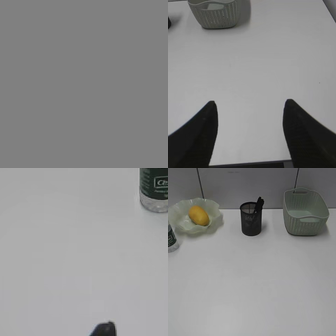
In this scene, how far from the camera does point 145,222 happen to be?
0.488m

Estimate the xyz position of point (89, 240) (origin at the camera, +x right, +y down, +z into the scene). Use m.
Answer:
(0.007, -0.015, 0.477)

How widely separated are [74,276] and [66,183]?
0.174m

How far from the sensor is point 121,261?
449 mm

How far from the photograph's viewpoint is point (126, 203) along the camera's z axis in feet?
1.695

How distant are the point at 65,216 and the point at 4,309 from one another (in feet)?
0.505

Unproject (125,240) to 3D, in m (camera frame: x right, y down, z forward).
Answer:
(0.053, -0.014, 0.470)

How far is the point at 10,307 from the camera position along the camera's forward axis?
422mm

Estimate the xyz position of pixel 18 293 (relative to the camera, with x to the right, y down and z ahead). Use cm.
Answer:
(-7.3, 4.7, 43.3)

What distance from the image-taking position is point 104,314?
15.84 inches

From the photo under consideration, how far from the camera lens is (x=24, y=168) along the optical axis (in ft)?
1.924

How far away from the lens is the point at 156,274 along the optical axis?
0.430m

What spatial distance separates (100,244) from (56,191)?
12.4cm

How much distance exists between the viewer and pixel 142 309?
40.1cm

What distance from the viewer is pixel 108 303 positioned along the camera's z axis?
41.1cm

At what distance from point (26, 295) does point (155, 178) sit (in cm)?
20.9
